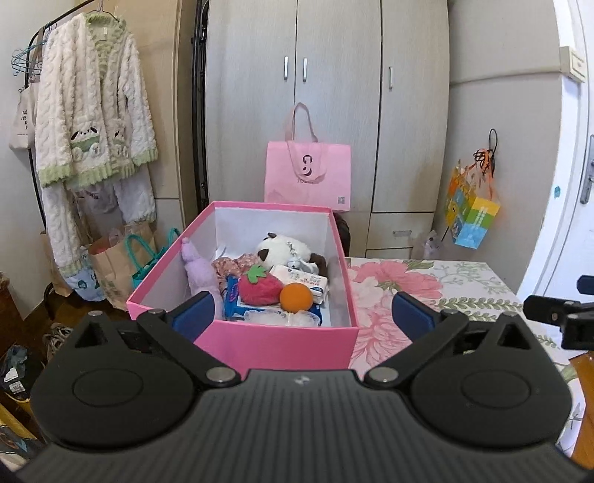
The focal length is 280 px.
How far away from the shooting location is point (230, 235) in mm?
484

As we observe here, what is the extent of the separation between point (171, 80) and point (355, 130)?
2.706ft

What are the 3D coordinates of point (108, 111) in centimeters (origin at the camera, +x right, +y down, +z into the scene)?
(-70.3, -43.1, 76.9)

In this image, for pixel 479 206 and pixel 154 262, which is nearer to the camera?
pixel 479 206

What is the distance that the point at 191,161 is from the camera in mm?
1252

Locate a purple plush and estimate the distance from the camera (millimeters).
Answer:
(199, 273), 324 millimeters

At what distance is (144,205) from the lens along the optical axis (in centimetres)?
112.7

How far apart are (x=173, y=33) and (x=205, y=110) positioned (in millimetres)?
436

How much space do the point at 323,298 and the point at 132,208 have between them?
1.08 m

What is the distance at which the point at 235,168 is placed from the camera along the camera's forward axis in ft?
3.54

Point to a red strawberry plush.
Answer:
(258, 288)

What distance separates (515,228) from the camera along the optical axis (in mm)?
688

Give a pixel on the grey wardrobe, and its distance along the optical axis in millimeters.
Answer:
[327,93], 991 millimeters

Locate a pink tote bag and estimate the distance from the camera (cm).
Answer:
[307,175], 99.9 cm

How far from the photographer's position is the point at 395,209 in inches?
48.05

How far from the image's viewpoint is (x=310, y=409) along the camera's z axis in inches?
1.88

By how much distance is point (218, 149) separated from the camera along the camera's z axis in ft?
3.41

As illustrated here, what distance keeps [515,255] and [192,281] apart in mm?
893

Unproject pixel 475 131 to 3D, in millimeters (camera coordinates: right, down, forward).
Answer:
(708, -395, 909)

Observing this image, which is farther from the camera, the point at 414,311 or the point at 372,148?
the point at 372,148

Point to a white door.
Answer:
(570,260)

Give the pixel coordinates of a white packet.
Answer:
(314, 283)

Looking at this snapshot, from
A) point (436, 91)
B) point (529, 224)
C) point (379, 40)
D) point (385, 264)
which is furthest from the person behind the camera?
point (436, 91)
